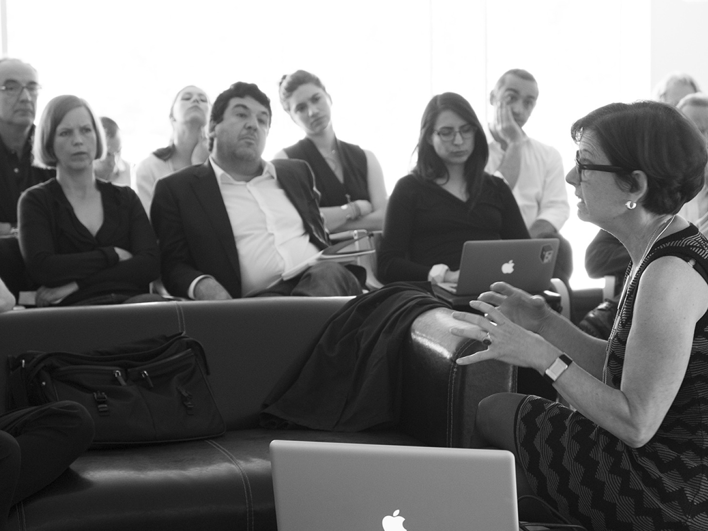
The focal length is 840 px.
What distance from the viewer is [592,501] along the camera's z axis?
1560 millimetres

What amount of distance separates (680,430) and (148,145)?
5053mm

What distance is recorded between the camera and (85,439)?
1.99m

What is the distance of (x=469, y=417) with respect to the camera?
2.04m

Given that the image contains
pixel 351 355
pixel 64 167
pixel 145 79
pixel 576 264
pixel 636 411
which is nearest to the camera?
pixel 636 411

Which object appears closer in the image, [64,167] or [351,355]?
[351,355]

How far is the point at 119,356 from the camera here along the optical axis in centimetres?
230

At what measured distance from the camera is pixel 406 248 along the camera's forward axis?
12.0 ft

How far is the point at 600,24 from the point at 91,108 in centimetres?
519

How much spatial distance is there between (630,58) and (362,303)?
18.4 feet

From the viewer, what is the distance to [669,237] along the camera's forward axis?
152 centimetres

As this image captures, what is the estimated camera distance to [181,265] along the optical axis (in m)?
3.28

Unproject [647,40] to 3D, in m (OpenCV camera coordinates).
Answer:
(2.50, -1.91, 7.06)

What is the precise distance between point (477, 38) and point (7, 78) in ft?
13.4

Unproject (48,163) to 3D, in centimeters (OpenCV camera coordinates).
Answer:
(-120, -40, 332)

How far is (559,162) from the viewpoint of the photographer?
184 inches

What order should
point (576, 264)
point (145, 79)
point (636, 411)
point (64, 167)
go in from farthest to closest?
point (576, 264), point (145, 79), point (64, 167), point (636, 411)

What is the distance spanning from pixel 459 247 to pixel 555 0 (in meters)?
4.24

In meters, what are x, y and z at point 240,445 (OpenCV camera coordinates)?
(-0.30, 0.48, 2.22)

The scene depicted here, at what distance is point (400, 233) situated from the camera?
3.63m

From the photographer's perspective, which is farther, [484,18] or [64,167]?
[484,18]

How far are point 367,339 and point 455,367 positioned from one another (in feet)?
1.47
